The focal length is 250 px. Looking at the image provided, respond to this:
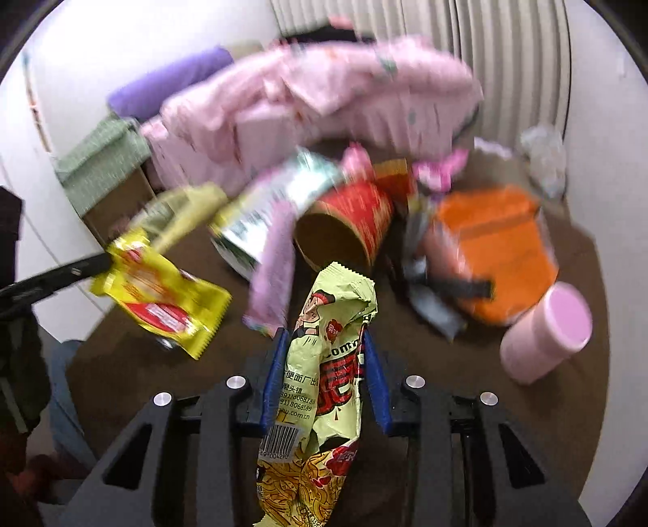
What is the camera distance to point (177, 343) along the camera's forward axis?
0.180m

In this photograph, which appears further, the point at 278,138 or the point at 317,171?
the point at 278,138

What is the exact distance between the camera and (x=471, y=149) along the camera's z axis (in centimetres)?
132.3

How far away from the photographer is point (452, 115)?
0.642 meters

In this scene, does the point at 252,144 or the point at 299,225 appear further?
the point at 252,144

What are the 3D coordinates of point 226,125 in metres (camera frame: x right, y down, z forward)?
(-0.267, -0.402, 0.560)

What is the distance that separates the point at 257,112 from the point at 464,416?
66.5cm

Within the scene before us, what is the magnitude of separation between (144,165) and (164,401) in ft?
6.655

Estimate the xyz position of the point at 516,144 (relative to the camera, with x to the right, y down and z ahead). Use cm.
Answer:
(149.4, -100.2, 132.1)

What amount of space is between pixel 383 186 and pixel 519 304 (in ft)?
0.536

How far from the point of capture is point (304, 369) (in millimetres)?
101

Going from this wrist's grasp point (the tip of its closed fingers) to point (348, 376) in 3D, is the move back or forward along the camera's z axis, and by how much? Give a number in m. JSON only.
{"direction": "back", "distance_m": 0.026}

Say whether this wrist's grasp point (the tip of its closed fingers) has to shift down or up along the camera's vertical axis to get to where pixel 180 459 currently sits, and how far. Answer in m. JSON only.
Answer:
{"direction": "down", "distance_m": 0.021}

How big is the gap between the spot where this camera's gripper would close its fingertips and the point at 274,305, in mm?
71

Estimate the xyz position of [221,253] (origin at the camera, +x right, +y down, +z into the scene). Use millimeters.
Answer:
(-101, -19, 230)

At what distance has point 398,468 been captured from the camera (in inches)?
4.67

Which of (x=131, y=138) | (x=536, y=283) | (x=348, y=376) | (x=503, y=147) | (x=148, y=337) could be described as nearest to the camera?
(x=348, y=376)

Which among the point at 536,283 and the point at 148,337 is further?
the point at 148,337

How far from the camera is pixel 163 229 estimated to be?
0.412m

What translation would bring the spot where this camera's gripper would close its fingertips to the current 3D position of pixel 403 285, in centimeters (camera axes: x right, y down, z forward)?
(6.3, -2.6, 6.9)

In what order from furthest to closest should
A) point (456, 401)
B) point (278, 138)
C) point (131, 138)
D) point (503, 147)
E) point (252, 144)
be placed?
point (503, 147)
point (131, 138)
point (252, 144)
point (278, 138)
point (456, 401)

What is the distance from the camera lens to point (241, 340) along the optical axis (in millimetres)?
191

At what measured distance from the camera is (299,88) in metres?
0.372

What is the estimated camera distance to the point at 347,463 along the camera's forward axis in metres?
0.087

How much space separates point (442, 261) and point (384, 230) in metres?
0.059

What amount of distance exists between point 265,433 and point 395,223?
0.239m

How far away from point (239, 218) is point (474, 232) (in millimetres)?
217
